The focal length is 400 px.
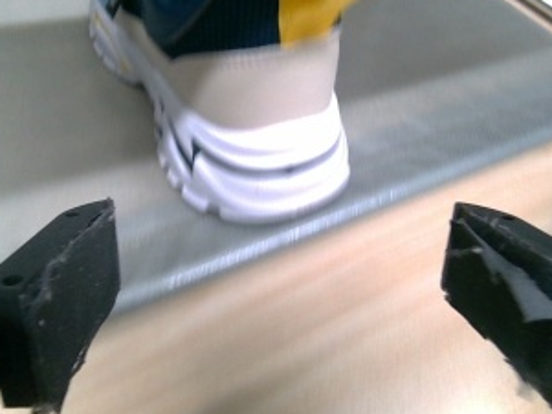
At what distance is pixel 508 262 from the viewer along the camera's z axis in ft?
0.264

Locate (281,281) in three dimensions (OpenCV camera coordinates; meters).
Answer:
(0.002, 0.030, 0.162)

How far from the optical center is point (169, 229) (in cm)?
16.0

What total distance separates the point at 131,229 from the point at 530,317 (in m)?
0.134

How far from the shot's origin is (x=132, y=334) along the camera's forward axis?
0.142 metres

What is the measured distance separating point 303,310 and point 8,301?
115 millimetres

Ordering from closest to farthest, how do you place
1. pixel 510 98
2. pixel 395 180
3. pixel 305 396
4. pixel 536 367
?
pixel 536 367 < pixel 305 396 < pixel 395 180 < pixel 510 98

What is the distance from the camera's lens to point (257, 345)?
148 millimetres

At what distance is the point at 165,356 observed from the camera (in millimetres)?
140

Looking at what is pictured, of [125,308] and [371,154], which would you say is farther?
[371,154]

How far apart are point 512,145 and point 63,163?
22.9cm

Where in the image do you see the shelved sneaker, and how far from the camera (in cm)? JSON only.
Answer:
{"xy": [242, 99], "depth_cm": 14.1}

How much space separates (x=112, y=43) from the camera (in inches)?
7.70

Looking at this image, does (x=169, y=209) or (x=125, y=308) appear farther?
(x=169, y=209)

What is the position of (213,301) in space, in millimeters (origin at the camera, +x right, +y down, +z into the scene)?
(-24, 37, 153)

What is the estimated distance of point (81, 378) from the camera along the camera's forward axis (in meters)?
0.131

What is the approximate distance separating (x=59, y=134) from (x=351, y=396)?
0.168 meters

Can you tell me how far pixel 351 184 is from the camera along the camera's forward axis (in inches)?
7.45
